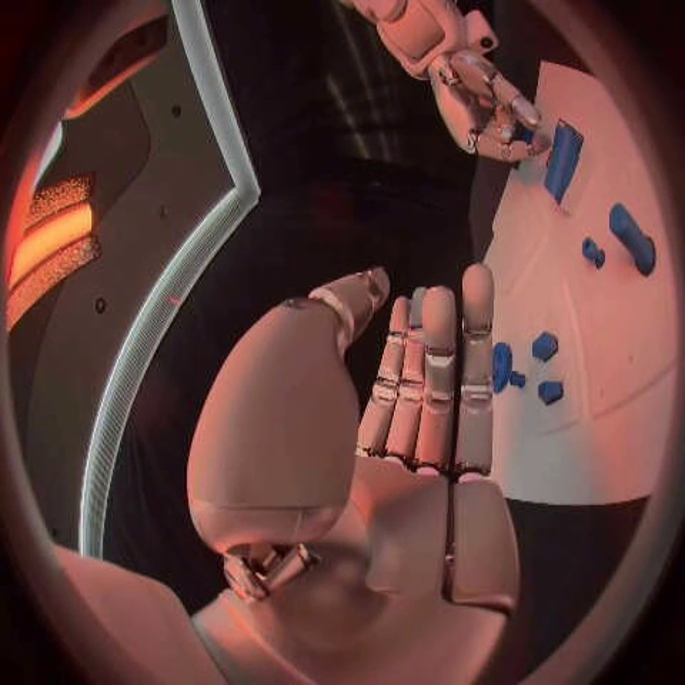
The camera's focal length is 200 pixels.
**depth of pixel [243, 210] relative to pixel [204, 203], how much more
[a] 29.1 cm [b] 50.7 cm**
a

**Less than 200 cm from the camera: is that where pixel [197, 239] is?
[a] No [b] Yes**
b

**So how far away from us is pixel [200, 193] in this picture?
[a] 50.7 cm [b] 75.5 cm [c] 112.4 cm**
c

**In this picture, how far from the camera is pixel [204, 200]?
[a] 116.7 cm [b] 56.8 cm**
a

**What's the straight distance from pixel [197, 239] over to pixel [213, 250]?
[a] 22.5 cm [b] 15.4 cm**
b

